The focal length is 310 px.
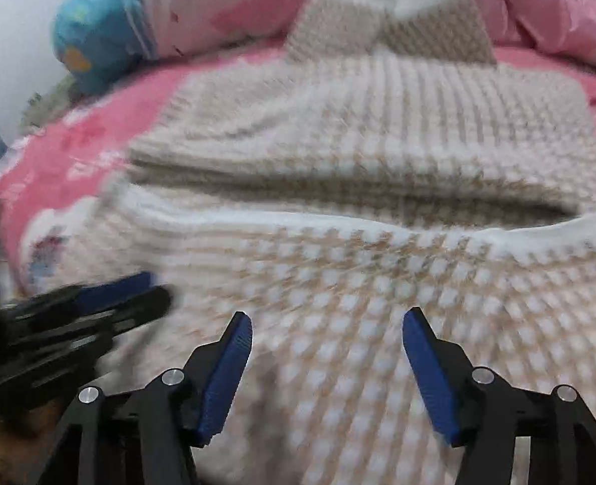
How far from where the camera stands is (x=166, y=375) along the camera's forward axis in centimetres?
7.6

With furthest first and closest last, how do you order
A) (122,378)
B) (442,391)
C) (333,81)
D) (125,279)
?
(333,81) > (125,279) > (122,378) > (442,391)

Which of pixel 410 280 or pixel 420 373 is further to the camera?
pixel 410 280

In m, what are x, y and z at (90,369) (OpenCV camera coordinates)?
(-0.099, 0.058, 0.114)

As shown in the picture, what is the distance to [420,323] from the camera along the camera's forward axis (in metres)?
0.10

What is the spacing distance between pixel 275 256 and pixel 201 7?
1.758ft

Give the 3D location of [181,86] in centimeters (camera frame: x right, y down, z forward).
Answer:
(-14.1, -18.3, 31.9)

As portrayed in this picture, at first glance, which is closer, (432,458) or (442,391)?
(442,391)

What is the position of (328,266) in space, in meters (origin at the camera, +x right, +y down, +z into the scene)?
(0.014, 0.011, 0.144)

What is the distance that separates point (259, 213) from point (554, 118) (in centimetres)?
22.5

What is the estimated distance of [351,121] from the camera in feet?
0.61

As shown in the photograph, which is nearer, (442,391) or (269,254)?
(442,391)

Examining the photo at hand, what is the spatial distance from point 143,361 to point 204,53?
24.92 inches

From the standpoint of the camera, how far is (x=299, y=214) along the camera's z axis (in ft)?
0.55

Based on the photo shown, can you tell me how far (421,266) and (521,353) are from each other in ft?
0.20

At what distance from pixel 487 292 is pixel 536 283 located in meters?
0.03

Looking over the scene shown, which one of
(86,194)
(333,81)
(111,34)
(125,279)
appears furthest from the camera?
(111,34)

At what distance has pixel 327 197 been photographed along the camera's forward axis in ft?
0.60

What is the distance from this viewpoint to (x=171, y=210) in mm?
213

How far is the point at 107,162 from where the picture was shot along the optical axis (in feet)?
1.14

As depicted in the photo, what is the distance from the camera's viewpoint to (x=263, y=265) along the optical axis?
15.5cm

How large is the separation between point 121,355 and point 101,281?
6.9 cm

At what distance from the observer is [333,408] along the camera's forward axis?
11.4cm
